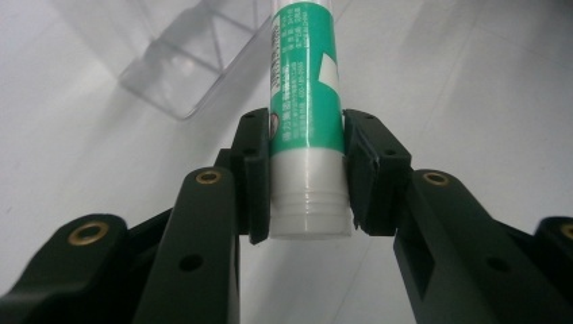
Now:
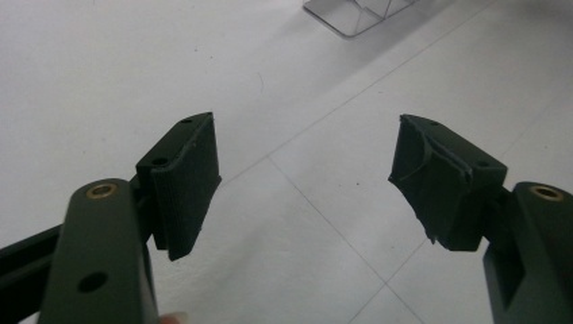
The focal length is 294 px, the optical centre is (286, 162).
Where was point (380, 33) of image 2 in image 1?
[221, 97]
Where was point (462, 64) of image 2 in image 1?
hidden
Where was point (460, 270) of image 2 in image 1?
out of view
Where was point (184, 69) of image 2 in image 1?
out of view
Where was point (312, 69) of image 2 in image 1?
[146, 187]
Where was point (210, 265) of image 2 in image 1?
out of view
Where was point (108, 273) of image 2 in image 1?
on the gripper
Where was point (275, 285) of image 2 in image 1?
out of view
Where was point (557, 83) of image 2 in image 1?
[421, 108]
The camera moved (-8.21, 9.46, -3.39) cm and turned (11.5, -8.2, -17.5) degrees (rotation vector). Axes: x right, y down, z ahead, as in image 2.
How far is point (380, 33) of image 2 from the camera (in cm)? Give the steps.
Same point in image 1: (221, 97)
Lens distortion: small
Without the rotation = (221, 97) rotated by (-11.5, 8.2, 17.5) degrees = (277, 147)
Shift in y = 147 - 33 = 114 px
Pixels from centre = 147 - 162 = -15 px
Depth = (focal length × move down - pixels from centre × move ahead) / shift = (294 × 9.46 - (-15) × (-3.39)) / 114 = (2781.24 - 50.85) / 114 = 2730.39 / 114 = 24.0 cm
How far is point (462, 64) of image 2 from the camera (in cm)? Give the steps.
Same point in image 1: hidden, so can't triangulate
Depth ≈ 22.3 cm
